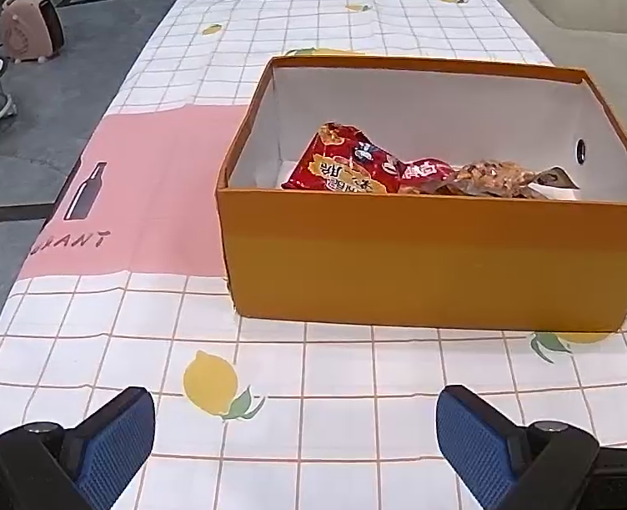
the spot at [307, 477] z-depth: 35.8 centimeters
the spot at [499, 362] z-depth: 41.8 centimeters
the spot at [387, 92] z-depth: 55.4 centimeters
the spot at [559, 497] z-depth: 7.7 centimeters
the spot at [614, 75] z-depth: 78.3 centimeters
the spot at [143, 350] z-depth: 43.7 centimeters
